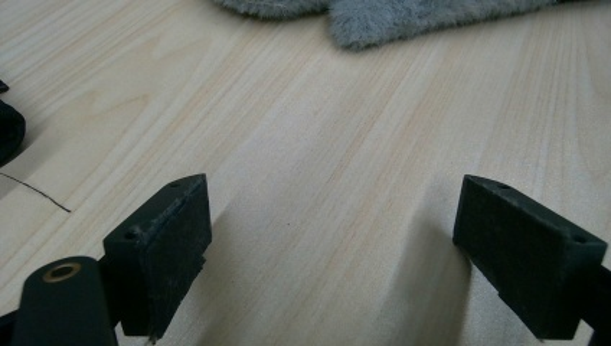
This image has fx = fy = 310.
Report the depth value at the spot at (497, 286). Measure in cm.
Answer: roughly 7.7 cm
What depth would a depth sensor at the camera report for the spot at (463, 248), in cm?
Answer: roughly 9.9 cm
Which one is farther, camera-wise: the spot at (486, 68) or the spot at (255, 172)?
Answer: the spot at (486, 68)
